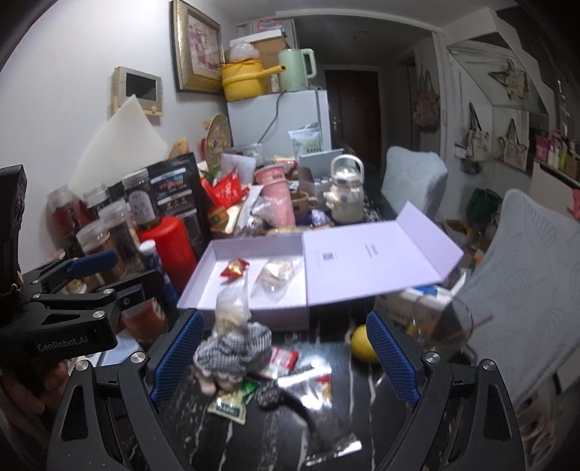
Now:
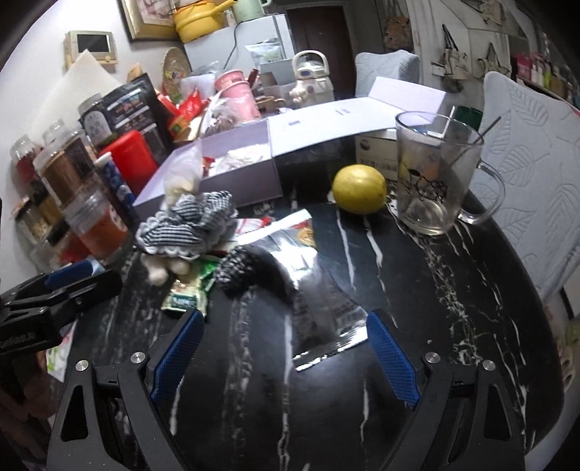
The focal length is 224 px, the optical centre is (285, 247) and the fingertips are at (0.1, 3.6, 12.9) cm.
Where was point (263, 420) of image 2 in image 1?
out of view
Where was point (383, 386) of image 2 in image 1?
out of view
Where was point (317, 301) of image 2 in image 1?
[327, 434]
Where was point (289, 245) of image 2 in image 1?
[315, 399]
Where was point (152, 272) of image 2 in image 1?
[204, 386]
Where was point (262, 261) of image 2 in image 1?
[292, 399]
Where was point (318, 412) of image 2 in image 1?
out of view
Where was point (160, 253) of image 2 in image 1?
[213, 375]
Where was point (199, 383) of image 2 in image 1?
[238, 464]
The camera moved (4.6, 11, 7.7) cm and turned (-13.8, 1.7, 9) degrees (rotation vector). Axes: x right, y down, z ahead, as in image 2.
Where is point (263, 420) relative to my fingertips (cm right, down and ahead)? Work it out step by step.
In image 1: out of view, so can't triangulate
Depth by eye ~ 12.3 cm
Right of the camera ~ -1.6 cm
Down from the camera ~ 12.3 cm
From the fingertips = (right, down, depth) - fingertips = (-1.6, 12.3, 12.3) - (0.1, 3.6, 12.9) = (-1.7, 8.7, -0.6) cm
Would closing now pinch that exact spot? no
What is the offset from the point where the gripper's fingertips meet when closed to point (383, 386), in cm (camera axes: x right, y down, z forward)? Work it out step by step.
In image 1: out of view, so can't triangulate
Depth by eye ~ 12.3 cm
Right of the camera ~ 6.9 cm
Down from the camera ~ 9.7 cm
From the fingertips = (right, down, depth) - fingertips = (6.9, 9.7, 12.3) - (0.1, 3.6, 12.9) = (6.8, 6.1, -0.6) cm
Would closing now pinch that exact spot? no
